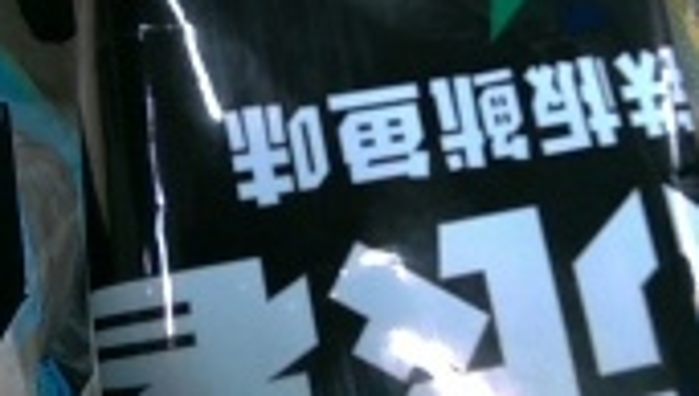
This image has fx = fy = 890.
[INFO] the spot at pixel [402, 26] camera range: 0.061 meters.
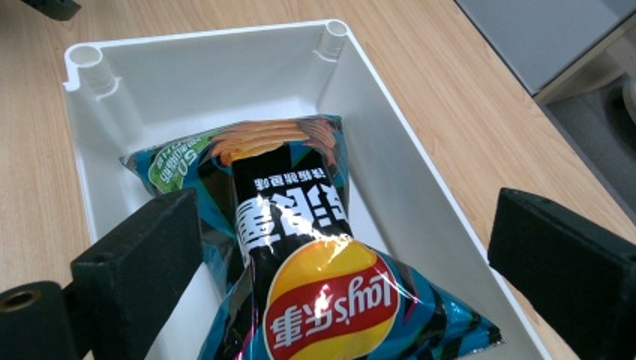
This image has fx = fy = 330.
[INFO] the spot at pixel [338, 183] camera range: 0.171 meters.
